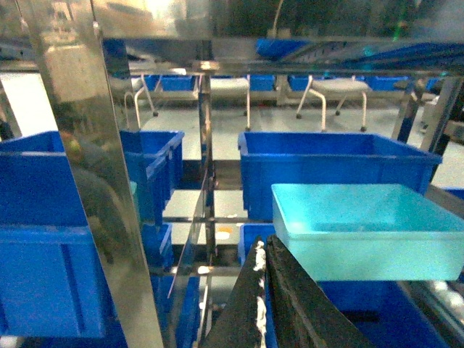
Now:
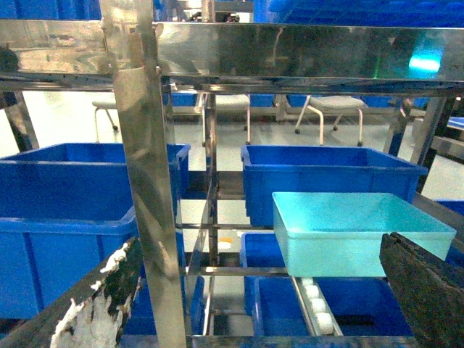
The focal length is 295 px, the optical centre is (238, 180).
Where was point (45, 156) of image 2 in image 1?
[25, 147]
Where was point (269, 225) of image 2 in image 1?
[268, 219]
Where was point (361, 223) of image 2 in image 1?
[368, 217]
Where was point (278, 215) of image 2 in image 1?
[278, 211]
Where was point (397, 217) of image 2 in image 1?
[410, 213]
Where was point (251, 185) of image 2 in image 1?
[249, 176]
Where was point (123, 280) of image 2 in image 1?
on the gripper
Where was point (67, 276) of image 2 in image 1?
[30, 290]
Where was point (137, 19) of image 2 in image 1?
out of view
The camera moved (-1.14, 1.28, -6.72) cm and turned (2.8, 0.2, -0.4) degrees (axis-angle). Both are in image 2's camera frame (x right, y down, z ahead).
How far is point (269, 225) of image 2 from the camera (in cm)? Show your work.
Same point in image 1: (268, 219)
Lens distortion: small
Without the rotation = (268, 219) rotated by (-2.8, -0.2, 0.4) degrees = (267, 234)
Parallax in y = 234 - 225 = 9 px, too small to triangulate
Depth ≈ 81.0 cm
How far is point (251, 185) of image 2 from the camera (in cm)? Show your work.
Same point in image 1: (249, 176)
Lens distortion: small
Without the rotation = (249, 176) rotated by (-2.8, -0.2, 0.4) degrees = (248, 190)
Parallax in y = 190 - 185 = 5 px, too small to triangulate
Depth ≈ 77.9 cm
